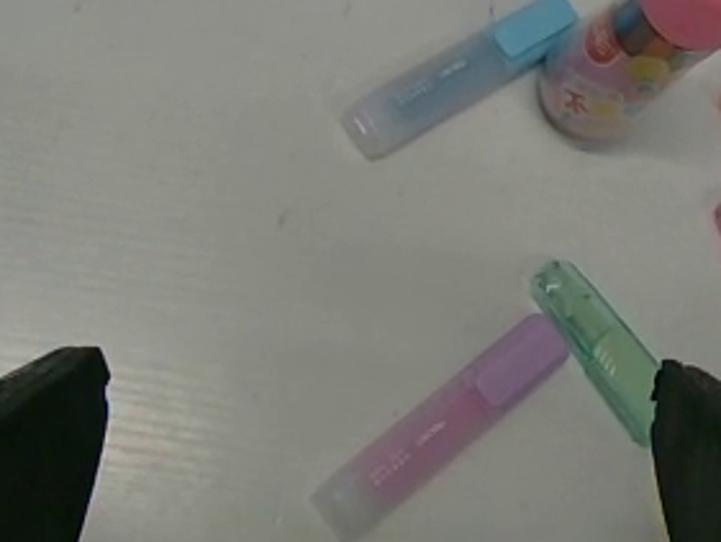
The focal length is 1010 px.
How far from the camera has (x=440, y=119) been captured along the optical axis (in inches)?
16.53

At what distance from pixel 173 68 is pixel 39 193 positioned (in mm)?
72

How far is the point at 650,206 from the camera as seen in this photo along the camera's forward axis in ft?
1.436

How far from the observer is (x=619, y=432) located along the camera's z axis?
410 millimetres

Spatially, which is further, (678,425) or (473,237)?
(473,237)

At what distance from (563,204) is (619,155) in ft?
0.124

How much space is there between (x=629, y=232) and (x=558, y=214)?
0.112 ft

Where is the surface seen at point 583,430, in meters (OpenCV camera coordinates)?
(0.091, 0.065, 0.406)

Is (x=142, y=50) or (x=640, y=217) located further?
(x=640, y=217)

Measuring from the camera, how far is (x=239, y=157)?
39.8 cm

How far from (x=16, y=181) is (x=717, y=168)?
0.977 feet

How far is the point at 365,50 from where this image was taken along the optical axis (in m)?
0.421

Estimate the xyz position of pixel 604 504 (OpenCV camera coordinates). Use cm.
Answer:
(9.8, 9.4, 40.1)

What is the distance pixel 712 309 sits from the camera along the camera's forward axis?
0.433m

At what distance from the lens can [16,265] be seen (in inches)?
14.51

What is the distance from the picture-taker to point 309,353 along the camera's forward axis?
387 mm

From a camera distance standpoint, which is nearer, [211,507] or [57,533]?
[57,533]

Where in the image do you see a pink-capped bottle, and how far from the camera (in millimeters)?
[658, 26], 346 millimeters
